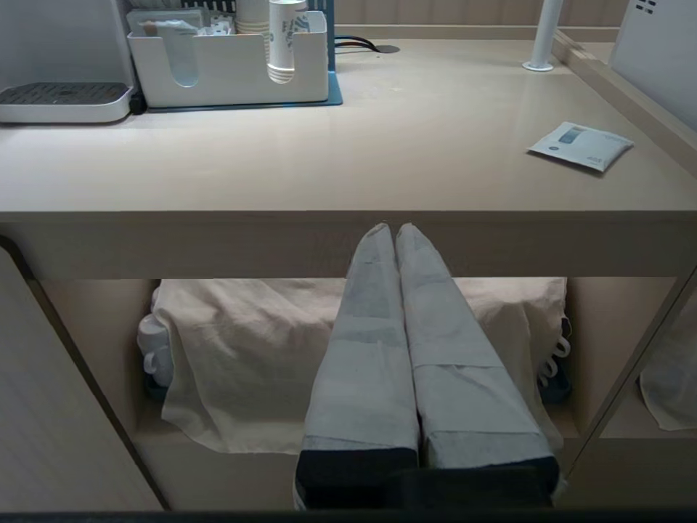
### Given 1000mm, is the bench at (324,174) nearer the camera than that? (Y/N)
Y

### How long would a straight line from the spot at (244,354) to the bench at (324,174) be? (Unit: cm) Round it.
approx 40cm

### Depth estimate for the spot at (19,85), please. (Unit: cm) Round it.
I'd say 72cm.

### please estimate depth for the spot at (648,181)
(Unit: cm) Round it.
Its depth is about 56cm.

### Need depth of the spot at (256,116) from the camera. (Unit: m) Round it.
0.70m.

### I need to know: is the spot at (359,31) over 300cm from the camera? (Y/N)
N

